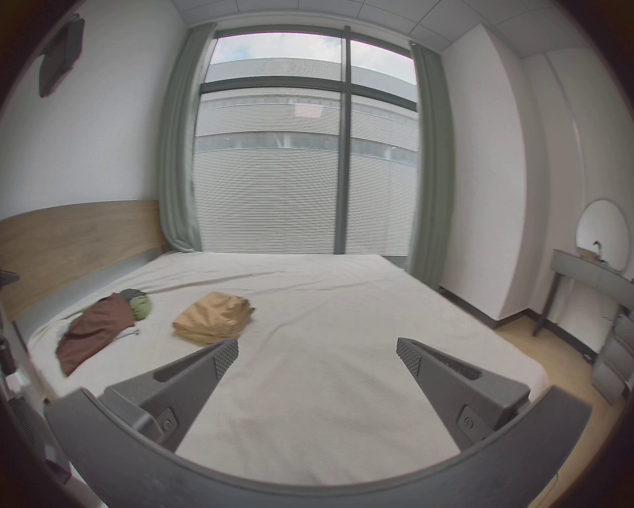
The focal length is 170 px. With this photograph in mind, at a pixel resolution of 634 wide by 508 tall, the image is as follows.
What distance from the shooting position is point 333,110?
132.3 cm

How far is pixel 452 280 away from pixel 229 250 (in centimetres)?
218.2

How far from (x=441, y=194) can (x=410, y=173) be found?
0.369m

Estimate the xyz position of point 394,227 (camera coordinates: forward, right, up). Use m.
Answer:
(1.569, 0.761, 0.264)

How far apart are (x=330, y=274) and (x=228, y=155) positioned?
4.428 ft

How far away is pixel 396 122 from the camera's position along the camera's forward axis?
134.2cm

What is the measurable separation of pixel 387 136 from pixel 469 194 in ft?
3.099

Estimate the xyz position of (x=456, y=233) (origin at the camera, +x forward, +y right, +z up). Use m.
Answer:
(1.383, 1.369, 0.211)

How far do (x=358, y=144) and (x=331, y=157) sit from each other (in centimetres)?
28.0

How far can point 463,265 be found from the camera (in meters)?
1.303

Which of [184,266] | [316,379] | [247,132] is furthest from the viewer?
[247,132]

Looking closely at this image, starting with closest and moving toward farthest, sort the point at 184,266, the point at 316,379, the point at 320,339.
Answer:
the point at 316,379 → the point at 320,339 → the point at 184,266

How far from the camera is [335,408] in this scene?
0.281 m

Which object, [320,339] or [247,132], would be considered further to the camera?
[247,132]

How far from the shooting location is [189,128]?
1.040 m

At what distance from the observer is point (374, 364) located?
0.397 metres

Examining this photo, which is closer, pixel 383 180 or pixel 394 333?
pixel 394 333

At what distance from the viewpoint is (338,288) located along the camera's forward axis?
0.851 m

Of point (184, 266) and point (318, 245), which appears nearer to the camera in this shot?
point (184, 266)

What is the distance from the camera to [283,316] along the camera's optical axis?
600 millimetres

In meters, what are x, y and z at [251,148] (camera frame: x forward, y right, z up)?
(1.313, -0.582, 0.947)

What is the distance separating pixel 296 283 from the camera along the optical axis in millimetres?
878

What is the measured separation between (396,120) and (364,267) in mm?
1496
